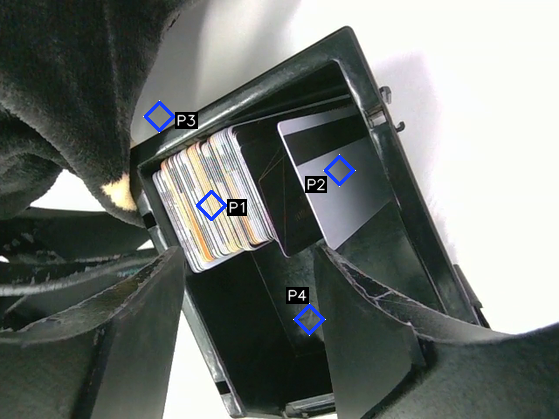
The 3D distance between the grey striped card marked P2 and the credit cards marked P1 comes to 6.1 cm.
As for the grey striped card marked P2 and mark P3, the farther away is mark P3.
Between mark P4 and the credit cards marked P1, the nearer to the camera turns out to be the credit cards marked P1.
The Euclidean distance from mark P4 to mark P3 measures 17.1 cm.
